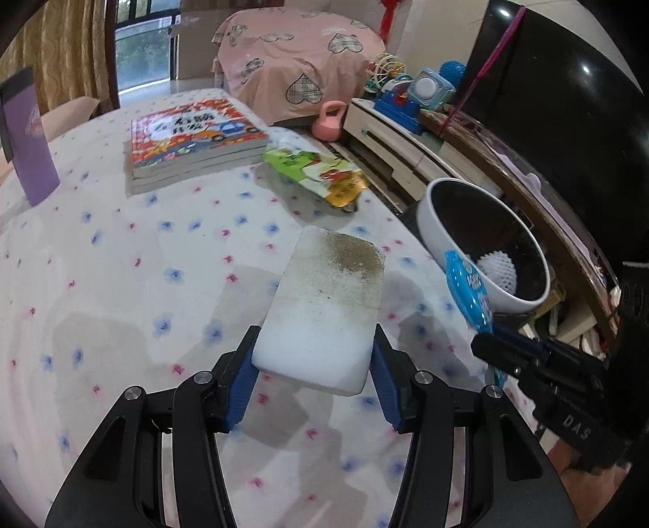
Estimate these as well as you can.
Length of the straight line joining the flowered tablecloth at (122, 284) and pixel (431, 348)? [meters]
0.245 m.
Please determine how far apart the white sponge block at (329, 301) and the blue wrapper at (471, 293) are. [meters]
0.097 m.
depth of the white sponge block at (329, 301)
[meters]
0.110 m.
